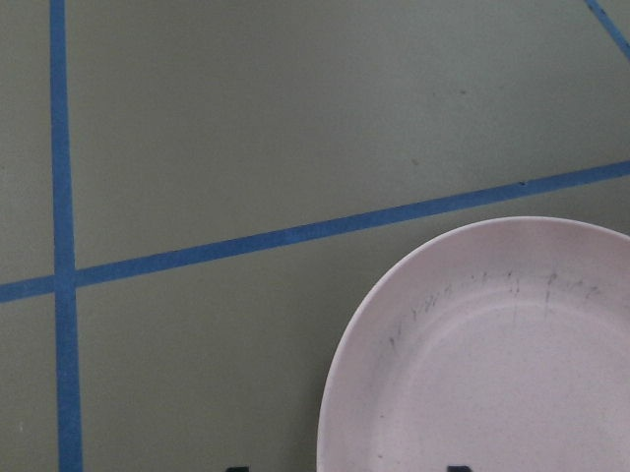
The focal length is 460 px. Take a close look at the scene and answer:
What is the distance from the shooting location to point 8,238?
9.53 inches

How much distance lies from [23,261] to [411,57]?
0.896 feet

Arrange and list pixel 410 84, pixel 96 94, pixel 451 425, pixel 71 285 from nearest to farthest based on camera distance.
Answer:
1. pixel 451 425
2. pixel 71 285
3. pixel 96 94
4. pixel 410 84

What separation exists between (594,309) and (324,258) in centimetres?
14.2

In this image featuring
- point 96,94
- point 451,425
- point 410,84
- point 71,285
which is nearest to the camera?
point 451,425

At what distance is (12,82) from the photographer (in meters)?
0.29

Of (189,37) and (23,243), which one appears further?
(189,37)

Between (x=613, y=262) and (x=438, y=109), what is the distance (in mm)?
139

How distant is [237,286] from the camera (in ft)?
0.79

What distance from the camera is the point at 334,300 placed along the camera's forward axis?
9.44 inches

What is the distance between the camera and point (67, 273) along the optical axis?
0.24 m

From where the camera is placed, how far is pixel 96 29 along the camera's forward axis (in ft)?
1.02

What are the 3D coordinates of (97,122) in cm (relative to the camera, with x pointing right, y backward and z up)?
(-13.2, -27.8, 7.1)

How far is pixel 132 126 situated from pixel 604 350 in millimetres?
290

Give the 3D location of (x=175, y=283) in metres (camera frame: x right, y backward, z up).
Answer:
(-0.073, -0.238, -0.023)

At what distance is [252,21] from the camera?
0.33 meters

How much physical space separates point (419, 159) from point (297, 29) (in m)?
0.13

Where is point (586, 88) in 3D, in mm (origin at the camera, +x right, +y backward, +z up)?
(191, -321, 106)

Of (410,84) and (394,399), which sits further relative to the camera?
(410,84)

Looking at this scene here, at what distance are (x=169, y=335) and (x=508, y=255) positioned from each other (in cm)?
17.5

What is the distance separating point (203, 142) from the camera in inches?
10.92

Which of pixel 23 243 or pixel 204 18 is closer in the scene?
pixel 23 243

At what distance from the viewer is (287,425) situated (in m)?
0.21
